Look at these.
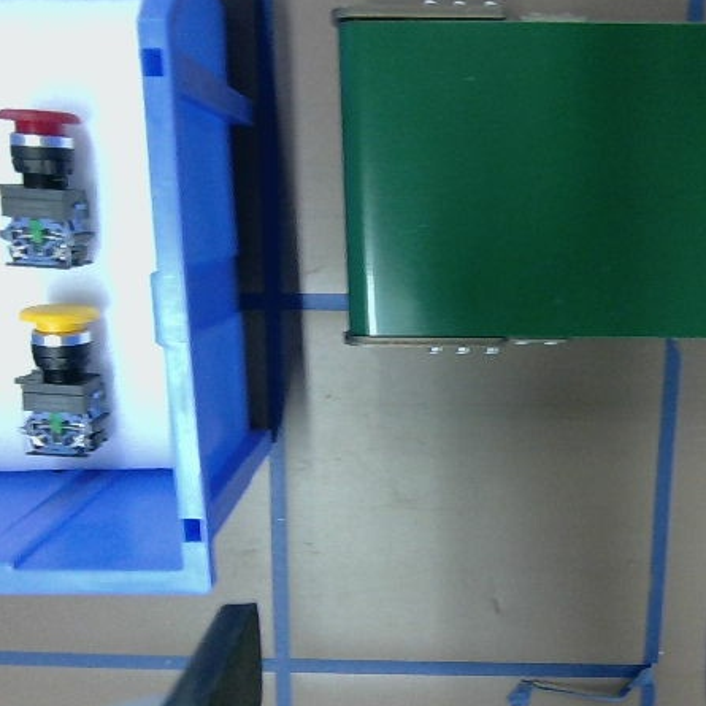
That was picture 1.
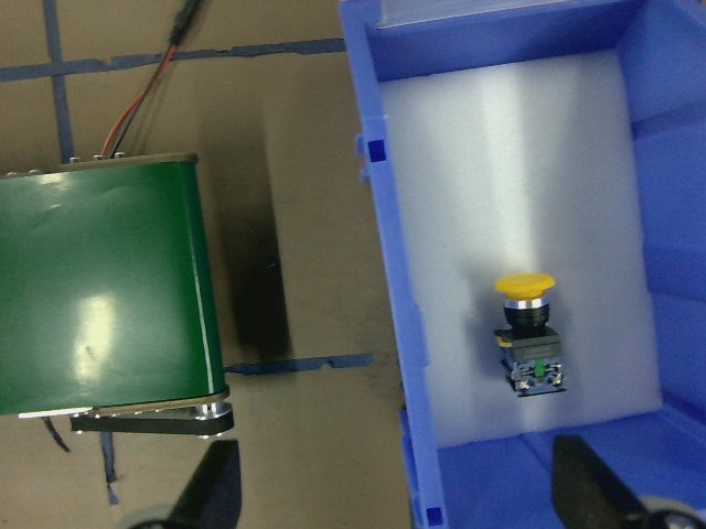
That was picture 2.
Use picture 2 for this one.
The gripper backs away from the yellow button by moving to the left.
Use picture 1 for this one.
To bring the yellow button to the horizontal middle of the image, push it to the right.
